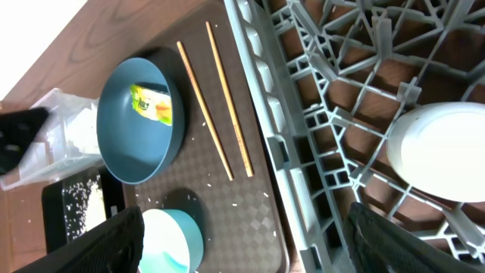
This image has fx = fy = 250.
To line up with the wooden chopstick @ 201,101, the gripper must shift left.
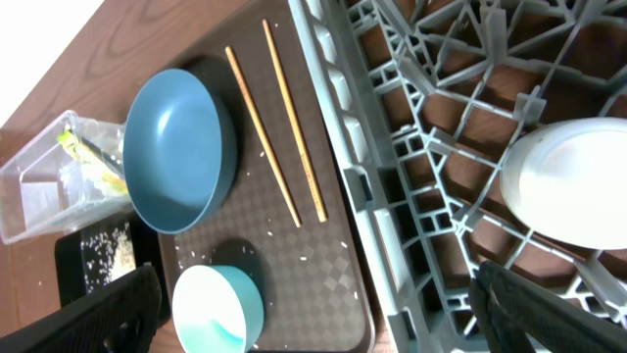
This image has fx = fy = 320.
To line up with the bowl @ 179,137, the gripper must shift left.
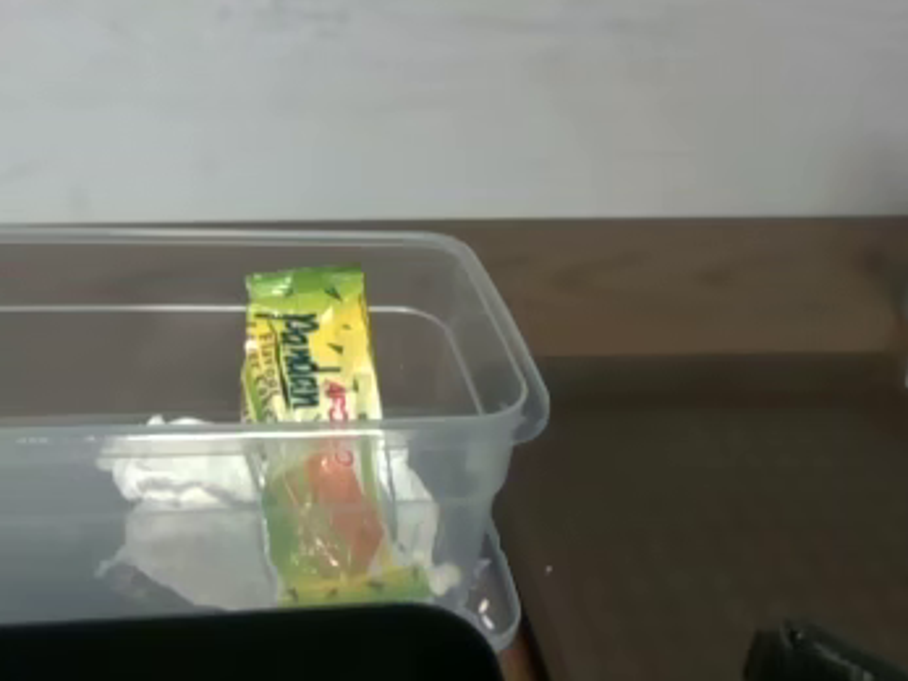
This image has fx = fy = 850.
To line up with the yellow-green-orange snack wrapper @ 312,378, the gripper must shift left.
